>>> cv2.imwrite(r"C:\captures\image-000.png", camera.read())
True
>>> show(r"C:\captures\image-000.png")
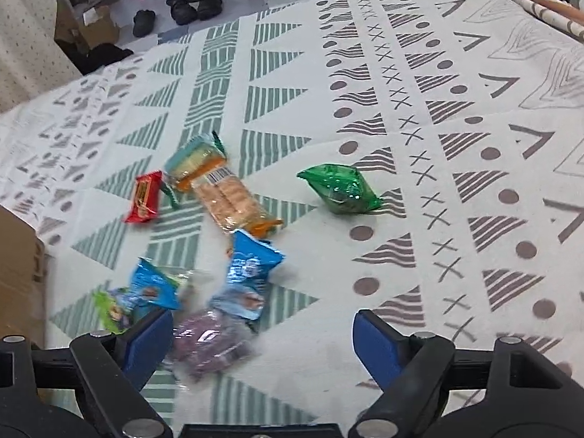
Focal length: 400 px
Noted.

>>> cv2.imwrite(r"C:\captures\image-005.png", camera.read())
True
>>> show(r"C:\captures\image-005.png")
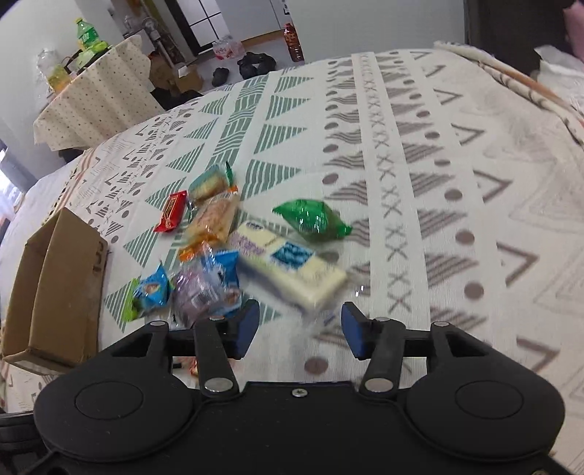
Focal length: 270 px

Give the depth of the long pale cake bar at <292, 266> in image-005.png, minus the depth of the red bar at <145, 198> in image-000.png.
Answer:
-0.171 m.
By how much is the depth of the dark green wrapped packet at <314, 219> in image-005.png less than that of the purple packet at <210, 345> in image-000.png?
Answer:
0.038 m.
